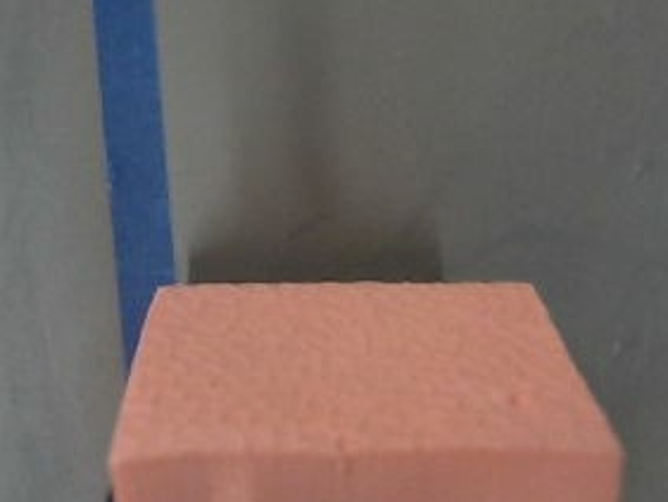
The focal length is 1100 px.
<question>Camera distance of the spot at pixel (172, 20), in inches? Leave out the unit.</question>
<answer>6.9</answer>
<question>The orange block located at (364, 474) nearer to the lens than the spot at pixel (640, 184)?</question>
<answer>yes</answer>
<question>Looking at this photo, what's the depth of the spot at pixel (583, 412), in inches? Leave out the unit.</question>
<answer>5.3</answer>
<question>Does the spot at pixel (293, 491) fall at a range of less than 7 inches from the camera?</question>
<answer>yes</answer>
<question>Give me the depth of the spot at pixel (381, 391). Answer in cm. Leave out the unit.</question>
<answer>14.0</answer>
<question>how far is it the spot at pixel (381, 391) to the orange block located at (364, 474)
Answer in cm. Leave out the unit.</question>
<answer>1.5</answer>
